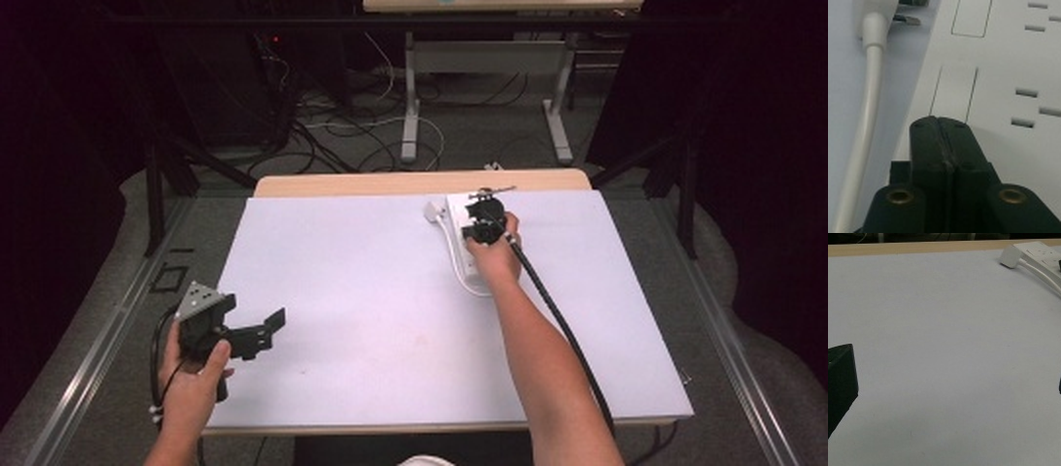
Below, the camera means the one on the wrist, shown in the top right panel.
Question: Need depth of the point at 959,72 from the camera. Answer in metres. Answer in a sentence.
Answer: The depth is 0.131m.

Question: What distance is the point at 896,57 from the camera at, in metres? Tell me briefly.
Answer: 0.167m, roughly.

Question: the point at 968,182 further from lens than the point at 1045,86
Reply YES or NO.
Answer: NO

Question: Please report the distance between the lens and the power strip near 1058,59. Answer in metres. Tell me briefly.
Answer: 0.133m.

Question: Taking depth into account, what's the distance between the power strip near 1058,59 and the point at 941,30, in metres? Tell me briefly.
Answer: About 0.048m apart.

